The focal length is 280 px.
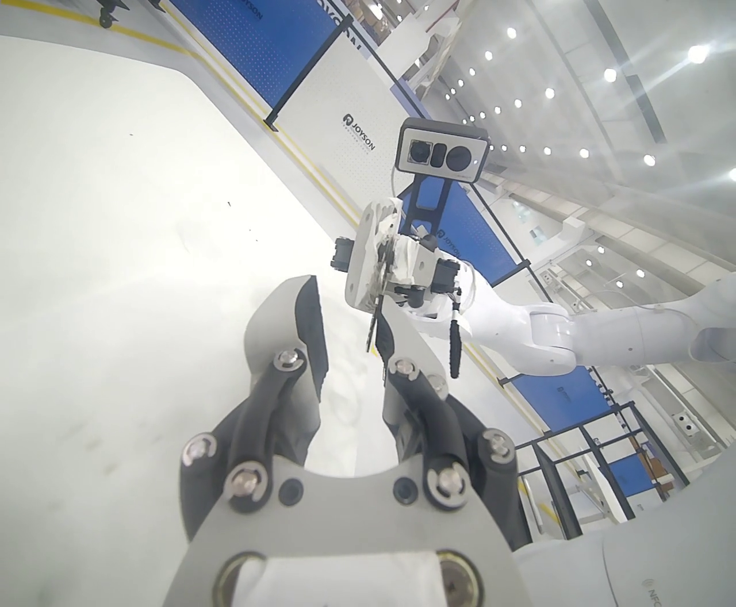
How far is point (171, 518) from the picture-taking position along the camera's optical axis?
160 mm

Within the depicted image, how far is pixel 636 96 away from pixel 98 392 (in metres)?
5.71

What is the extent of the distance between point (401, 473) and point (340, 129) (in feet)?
10.30

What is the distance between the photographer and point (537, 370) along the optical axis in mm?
418

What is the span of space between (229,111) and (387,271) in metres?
2.94

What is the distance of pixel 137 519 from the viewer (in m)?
0.15

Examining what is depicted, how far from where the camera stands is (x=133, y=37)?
1700 millimetres

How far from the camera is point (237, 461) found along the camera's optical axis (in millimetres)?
65

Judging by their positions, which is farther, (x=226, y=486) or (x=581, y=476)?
(x=581, y=476)

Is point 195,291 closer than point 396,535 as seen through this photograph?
No

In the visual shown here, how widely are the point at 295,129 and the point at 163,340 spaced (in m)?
3.12

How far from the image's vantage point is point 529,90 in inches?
182.56

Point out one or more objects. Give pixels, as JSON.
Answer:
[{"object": "key", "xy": [372, 323]}]

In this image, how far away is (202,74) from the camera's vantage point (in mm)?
2268

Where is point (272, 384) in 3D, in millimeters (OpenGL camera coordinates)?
(-25, -24, -80)

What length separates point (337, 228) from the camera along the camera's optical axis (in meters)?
2.83

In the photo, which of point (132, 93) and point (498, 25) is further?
point (498, 25)

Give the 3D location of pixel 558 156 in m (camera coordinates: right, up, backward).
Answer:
(4.005, 2.940, -5.257)
